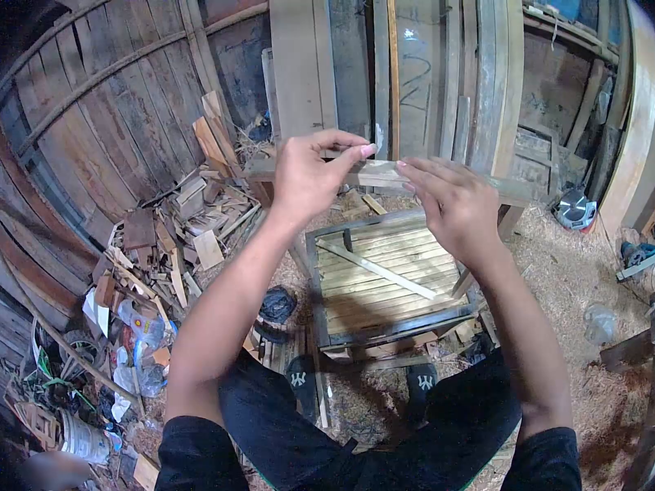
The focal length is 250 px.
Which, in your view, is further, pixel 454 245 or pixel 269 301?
pixel 269 301

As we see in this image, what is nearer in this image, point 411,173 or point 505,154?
point 411,173

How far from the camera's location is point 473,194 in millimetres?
216

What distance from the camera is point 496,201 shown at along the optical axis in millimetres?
232

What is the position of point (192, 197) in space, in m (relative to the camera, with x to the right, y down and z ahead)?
(-0.778, -0.281, 1.284)

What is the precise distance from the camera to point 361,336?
553 millimetres

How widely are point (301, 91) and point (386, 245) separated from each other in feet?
2.996

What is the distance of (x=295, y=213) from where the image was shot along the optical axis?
0.821 ft

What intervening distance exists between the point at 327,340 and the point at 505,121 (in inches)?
45.15

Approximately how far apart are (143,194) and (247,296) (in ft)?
5.376

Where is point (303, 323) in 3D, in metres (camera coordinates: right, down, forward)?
(-0.095, 0.305, 0.952)

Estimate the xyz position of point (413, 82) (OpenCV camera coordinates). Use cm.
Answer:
(36.7, -73.2, 90.1)

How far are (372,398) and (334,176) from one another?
756 millimetres

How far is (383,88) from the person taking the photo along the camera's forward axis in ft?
2.995

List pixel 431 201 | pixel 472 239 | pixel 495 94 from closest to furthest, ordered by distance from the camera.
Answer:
pixel 472 239 → pixel 431 201 → pixel 495 94

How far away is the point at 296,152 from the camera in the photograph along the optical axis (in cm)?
23.3

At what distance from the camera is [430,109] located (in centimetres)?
93.7

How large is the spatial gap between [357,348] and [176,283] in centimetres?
100.1

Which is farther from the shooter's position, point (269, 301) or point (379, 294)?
point (269, 301)

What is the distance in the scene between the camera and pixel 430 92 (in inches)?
34.96

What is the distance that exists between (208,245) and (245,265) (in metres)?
1.130

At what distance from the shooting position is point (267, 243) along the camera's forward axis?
10.19 inches

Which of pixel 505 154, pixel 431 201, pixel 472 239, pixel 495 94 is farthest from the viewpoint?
pixel 505 154
